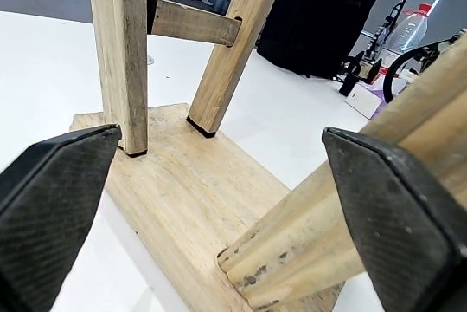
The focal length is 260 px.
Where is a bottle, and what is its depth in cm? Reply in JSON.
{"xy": [407, 35], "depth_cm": 78.5}
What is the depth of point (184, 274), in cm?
16.7
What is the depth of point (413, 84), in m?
0.09
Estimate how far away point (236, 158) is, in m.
0.28
